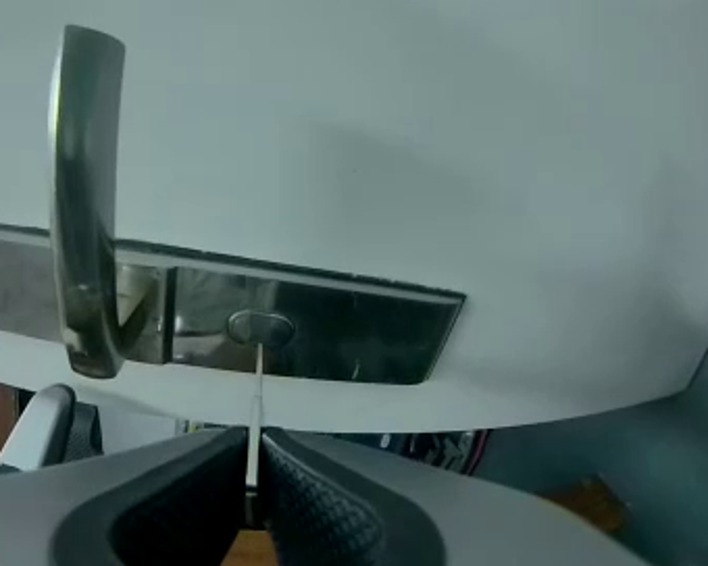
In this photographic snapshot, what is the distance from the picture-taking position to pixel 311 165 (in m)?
0.152

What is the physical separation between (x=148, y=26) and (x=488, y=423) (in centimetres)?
39.8

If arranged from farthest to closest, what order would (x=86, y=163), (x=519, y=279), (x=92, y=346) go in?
(x=519, y=279), (x=92, y=346), (x=86, y=163)

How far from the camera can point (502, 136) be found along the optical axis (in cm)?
18.0

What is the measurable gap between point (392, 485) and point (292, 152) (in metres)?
0.143

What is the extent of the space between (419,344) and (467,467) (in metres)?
1.164

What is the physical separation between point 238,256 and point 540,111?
20.7 centimetres

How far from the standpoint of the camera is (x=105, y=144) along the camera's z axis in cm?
7.7

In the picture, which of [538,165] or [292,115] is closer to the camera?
[292,115]

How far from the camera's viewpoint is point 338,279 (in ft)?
0.592

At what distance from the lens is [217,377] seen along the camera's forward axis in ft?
0.605

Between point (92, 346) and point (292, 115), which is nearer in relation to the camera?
point (92, 346)

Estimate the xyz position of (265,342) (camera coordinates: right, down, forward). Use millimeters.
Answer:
(-51, 35, 176)

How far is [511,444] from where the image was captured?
3.345 feet

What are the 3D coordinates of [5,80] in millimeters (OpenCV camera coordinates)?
(-168, -107, 79)

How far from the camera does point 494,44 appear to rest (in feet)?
0.512

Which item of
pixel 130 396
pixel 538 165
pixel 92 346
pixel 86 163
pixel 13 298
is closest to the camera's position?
pixel 86 163

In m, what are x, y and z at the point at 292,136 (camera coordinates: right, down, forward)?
(-0.028, -0.072, 0.144)

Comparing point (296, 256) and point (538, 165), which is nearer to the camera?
point (296, 256)

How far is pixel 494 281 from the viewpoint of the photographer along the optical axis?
22.3 cm

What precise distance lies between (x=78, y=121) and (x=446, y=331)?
0.227 metres

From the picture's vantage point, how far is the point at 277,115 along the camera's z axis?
0.452ft

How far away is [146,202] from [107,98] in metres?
0.069
